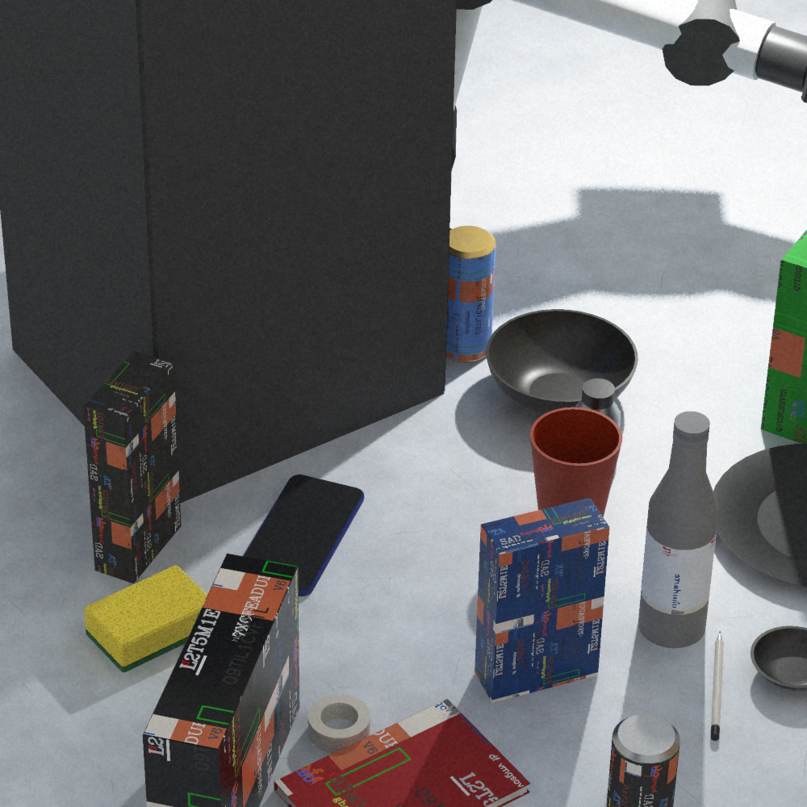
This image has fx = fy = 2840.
Input: How wide must the gripper open to fit around the box at 541,599 (m)?
Output: 0.11
Input: For this image, determine the depth of the cup. Give it in m.
Output: 2.62
Input: What is the depth value of the phone (m)?
Output: 2.60
